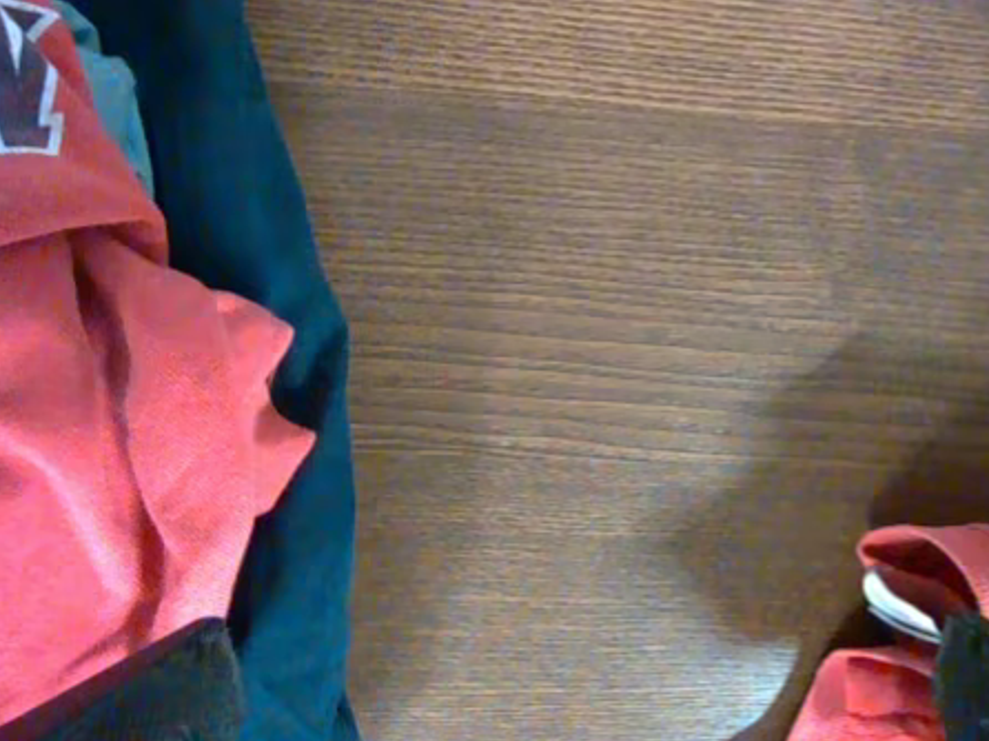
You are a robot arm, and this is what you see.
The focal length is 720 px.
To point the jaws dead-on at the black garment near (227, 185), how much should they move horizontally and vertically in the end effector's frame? Left 3.4 inches / up 1.7 inches
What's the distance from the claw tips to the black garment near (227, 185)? Roughly 5.5 inches
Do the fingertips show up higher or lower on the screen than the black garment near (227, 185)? Lower
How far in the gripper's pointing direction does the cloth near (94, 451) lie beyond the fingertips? Roughly 1.6 inches
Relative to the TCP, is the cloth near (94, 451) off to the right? No
